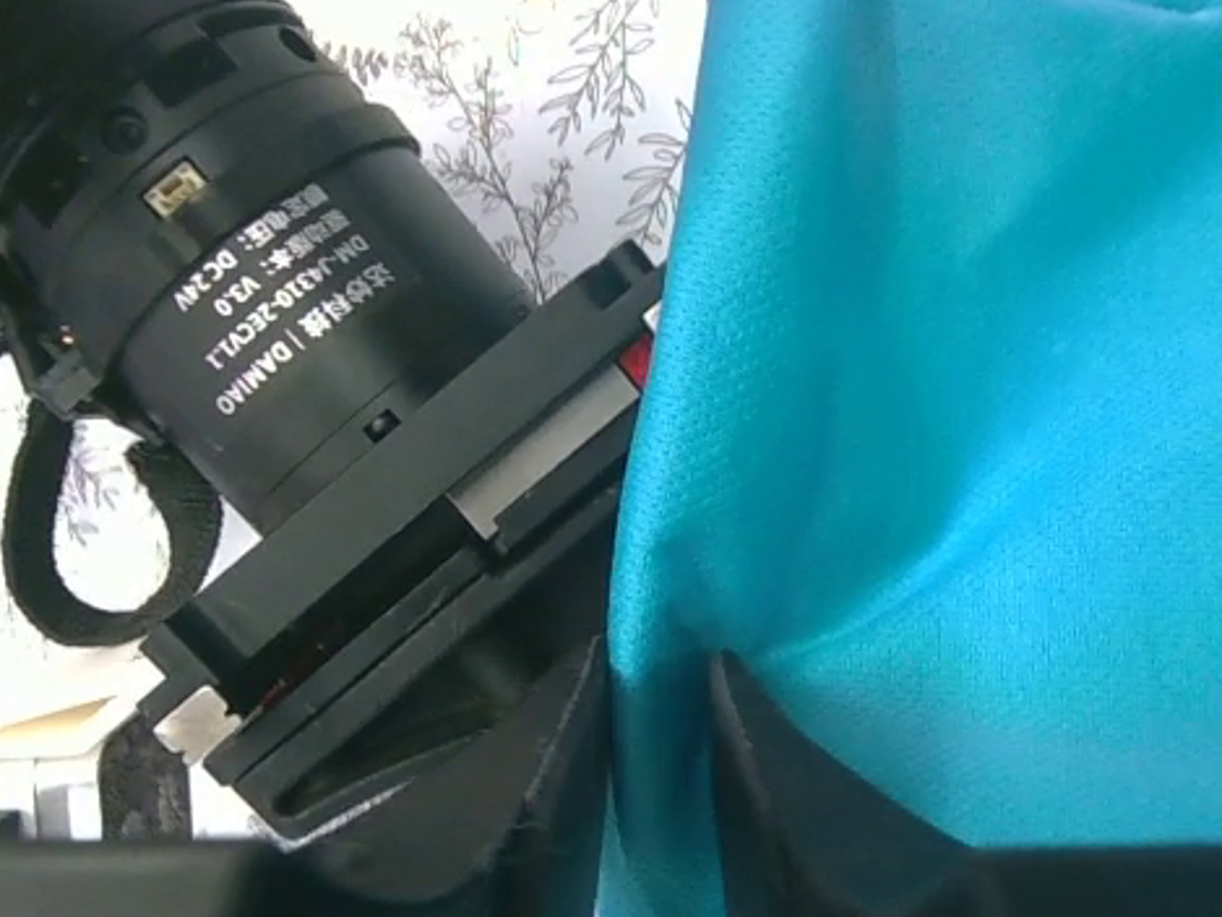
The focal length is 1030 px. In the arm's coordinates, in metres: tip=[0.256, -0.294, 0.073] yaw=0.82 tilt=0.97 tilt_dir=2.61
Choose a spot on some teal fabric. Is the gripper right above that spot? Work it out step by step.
Teal fabric: pixel (1079, 436)
Spot straight below the gripper: (652, 666)
Error right in the picture ≈ 0.061 m
Error up in the picture ≈ 0.035 m
Picture right, in the arm's axes = (cos(yaw), sin(yaw)) = (cos(0.82), sin(0.82)) = (0.682, 0.731)
Picture up, in the arm's axes = (-sin(yaw), cos(yaw)) = (-0.731, 0.682)
Move = error right × picture right + error up × picture up = 0.061 × (0.682, 0.731) + 0.035 × (-0.731, 0.682) = (0.016, 0.068) m
Goal = tip + move = (0.256, -0.294) + (0.016, 0.068) = (0.272, -0.226) m
Distance to move = √(0.016² + 0.068²) = 0.070 m
Lined up (within 0.02 m)? 0.070 ≥ 0.02, so no
